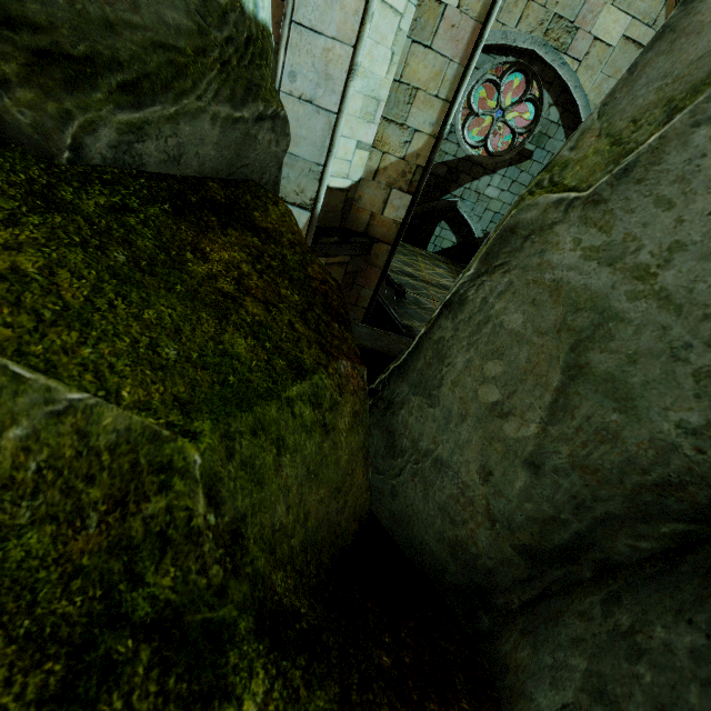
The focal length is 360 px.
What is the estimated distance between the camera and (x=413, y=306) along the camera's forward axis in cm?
999

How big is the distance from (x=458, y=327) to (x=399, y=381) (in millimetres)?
467

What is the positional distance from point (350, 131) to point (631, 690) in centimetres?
548

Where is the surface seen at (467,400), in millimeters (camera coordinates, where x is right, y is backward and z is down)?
(432, -1374, 174)

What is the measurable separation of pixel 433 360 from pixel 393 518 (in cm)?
87

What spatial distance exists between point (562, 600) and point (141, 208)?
5.85ft

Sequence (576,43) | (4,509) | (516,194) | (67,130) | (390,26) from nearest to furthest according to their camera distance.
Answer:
(4,509) < (67,130) < (390,26) < (576,43) < (516,194)

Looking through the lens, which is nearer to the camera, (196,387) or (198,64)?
(196,387)

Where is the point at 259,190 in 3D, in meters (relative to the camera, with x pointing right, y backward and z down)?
(-0.48, -1.78, -0.83)

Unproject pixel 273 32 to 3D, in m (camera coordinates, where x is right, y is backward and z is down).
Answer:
(-0.89, -3.88, -3.52)

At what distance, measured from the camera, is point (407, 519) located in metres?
1.71

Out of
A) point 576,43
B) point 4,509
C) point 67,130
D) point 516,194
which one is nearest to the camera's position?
point 4,509

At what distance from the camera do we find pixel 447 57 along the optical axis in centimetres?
453

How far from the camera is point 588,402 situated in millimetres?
1021

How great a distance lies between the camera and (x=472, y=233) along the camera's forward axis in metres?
14.1

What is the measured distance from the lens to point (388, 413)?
1.87m

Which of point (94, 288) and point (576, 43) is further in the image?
point (576, 43)

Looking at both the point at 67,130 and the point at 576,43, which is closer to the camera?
the point at 67,130

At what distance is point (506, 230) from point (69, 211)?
132 cm

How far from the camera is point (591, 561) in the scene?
3.50ft

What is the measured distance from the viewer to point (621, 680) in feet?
2.46

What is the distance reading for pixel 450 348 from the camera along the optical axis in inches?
57.1

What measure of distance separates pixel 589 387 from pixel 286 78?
4.24 m
